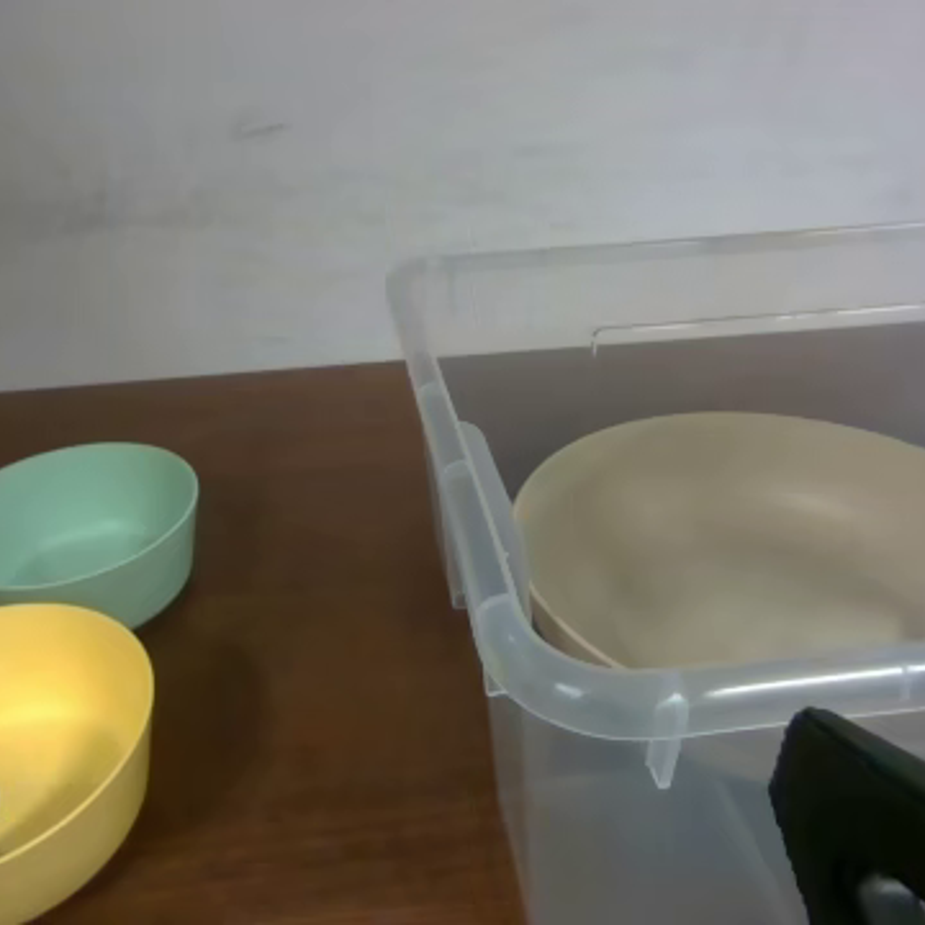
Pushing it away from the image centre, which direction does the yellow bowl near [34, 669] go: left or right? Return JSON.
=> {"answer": "left"}
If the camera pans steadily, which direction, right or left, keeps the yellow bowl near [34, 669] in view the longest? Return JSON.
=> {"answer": "left"}
